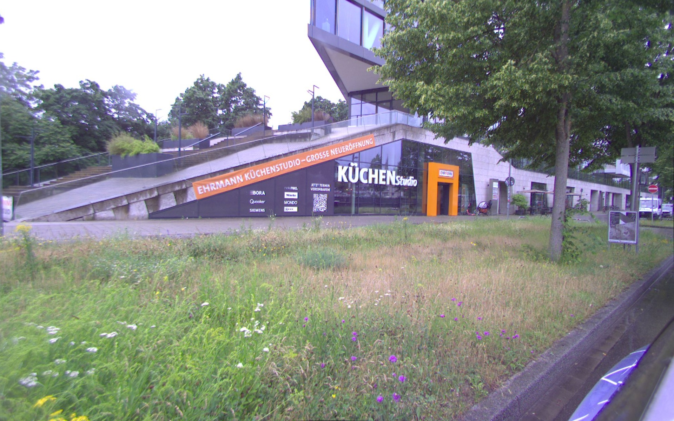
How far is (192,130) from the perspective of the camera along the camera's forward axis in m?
24.7

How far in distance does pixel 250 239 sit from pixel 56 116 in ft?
120

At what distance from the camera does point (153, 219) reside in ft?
49.1

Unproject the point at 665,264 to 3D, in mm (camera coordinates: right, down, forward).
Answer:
(7960, 1332, 8336)

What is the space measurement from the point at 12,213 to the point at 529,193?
4435 centimetres

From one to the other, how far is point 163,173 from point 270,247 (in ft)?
35.1

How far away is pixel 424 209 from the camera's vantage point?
2708 centimetres

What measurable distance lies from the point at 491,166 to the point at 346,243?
29.7 m

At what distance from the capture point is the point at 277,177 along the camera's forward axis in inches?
741

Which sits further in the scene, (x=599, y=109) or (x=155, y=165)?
(x=155, y=165)

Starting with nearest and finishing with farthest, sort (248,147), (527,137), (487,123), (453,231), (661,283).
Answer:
(661,283), (527,137), (487,123), (453,231), (248,147)

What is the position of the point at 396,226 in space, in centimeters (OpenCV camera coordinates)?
(222, 68, 1214)

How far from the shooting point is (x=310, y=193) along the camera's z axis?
20078 millimetres

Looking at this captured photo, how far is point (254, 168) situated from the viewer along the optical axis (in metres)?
17.9

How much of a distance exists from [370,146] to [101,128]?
97.5ft

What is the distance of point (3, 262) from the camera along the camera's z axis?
15.1 feet

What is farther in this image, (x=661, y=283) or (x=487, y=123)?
(x=487, y=123)

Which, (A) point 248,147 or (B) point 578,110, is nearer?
(B) point 578,110

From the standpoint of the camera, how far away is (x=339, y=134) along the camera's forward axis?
22.8m

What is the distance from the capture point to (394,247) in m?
8.43

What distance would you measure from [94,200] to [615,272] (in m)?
17.0

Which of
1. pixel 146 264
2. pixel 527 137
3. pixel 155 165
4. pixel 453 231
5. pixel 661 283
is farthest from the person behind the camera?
pixel 155 165

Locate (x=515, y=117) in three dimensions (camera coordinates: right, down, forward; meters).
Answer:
(4.61, -2.16, 8.77)
